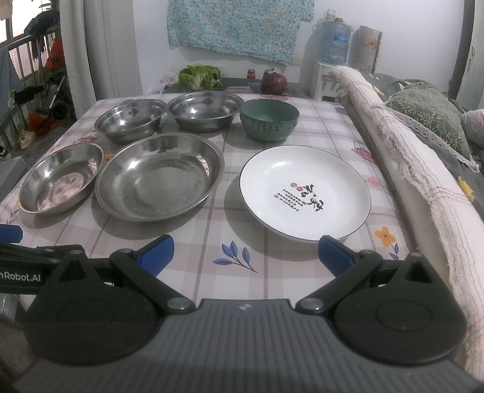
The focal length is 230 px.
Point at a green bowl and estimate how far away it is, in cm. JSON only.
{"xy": [274, 123], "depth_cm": 37.7}
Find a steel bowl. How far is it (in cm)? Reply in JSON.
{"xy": [160, 176], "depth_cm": 34.6}
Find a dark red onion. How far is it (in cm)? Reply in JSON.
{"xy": [273, 83], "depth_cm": 71.8}
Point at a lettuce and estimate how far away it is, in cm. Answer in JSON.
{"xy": [199, 77], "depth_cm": 74.6}
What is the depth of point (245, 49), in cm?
188.6
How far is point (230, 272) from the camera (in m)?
0.236
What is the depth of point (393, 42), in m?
1.506
